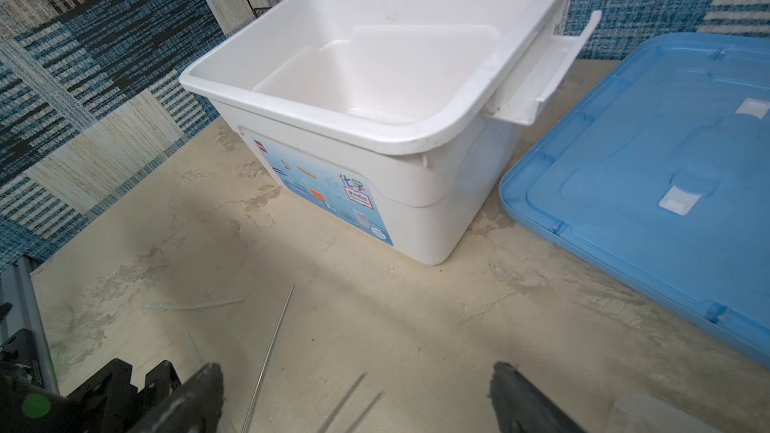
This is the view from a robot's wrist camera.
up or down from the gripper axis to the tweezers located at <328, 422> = down
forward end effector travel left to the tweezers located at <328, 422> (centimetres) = 7.8
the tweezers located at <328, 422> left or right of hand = left
